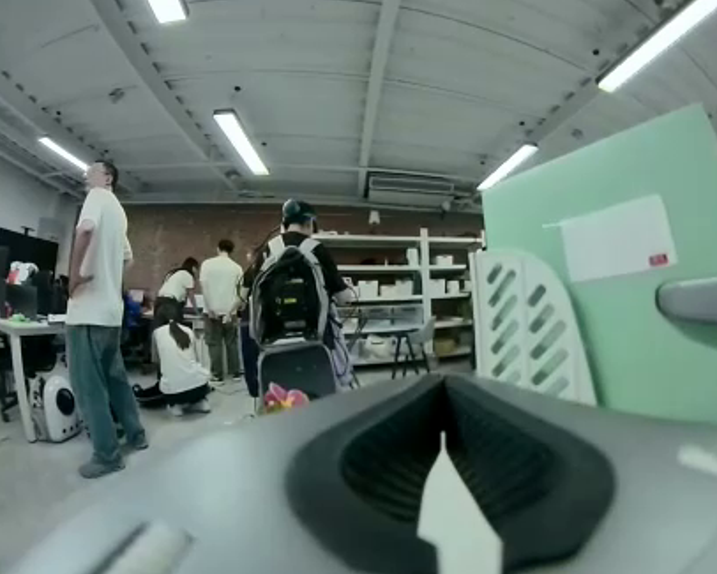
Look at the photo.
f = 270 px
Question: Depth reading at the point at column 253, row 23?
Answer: 136 cm

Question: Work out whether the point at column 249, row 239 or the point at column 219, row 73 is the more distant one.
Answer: The point at column 249, row 239

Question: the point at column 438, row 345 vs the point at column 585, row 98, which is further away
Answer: The point at column 438, row 345

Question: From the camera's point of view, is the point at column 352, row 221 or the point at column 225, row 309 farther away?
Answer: The point at column 352, row 221

